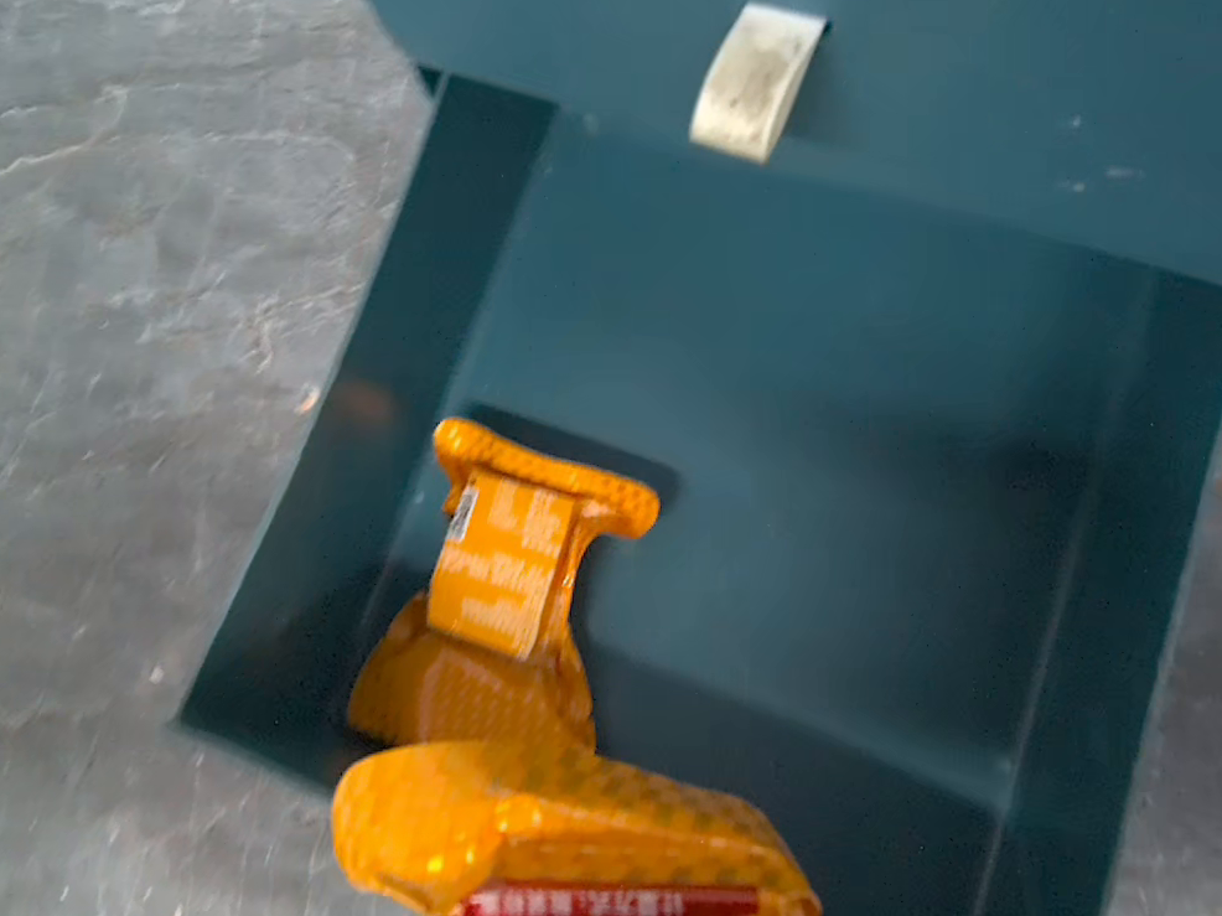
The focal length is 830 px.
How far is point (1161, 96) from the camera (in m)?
0.12
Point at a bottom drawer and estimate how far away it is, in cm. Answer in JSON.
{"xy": [916, 402], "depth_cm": 23.1}
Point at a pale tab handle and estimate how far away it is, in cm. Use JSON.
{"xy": [767, 51], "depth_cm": 13.5}
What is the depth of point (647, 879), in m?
0.08
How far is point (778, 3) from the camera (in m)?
0.14
